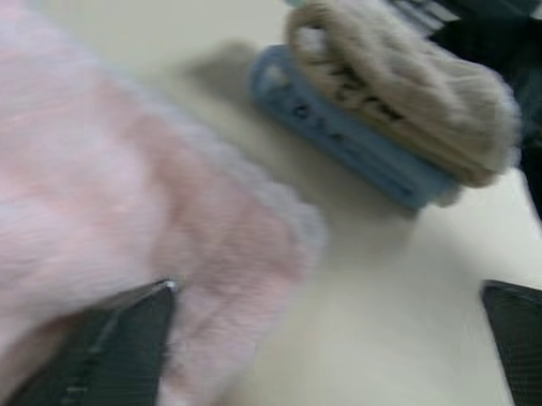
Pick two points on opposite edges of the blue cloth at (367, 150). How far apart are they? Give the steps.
True span ≈ 14.8 cm
Edges: (255, 63), (433, 201)
Apparent span = √((433 - 255)² + (201 - 63)²) = 225 px
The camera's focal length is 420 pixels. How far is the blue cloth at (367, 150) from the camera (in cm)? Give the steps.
Depth = focal length · true span / apparent span = 420 · 14.8 / 225 = 27.6 cm
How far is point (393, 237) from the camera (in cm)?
25.2
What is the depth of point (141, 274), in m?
0.097
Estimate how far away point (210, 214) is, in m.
0.115
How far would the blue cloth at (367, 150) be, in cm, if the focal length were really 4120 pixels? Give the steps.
Depth = focal length · true span / apparent span = 4120 · 14.8 / 225 = 271.0 cm
